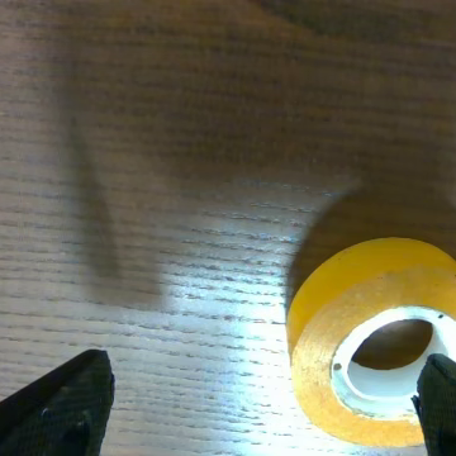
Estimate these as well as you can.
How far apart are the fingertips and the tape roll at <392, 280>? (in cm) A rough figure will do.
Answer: 4 centimeters
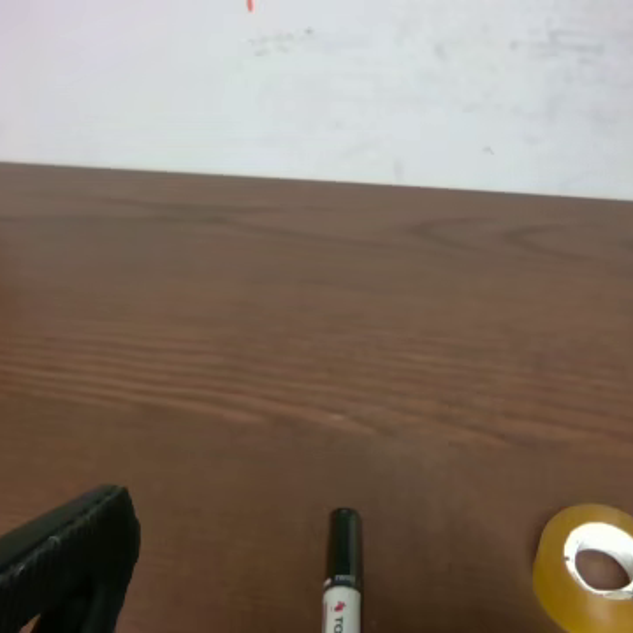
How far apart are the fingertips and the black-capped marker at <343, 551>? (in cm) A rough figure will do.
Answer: 16 centimeters
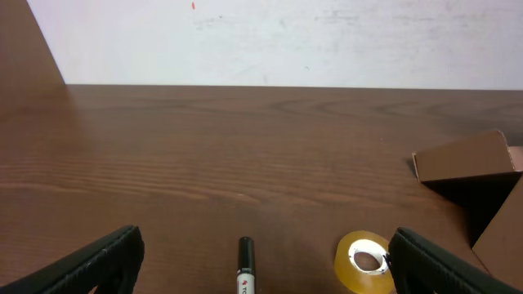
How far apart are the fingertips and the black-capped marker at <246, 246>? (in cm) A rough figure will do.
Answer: 17 centimeters
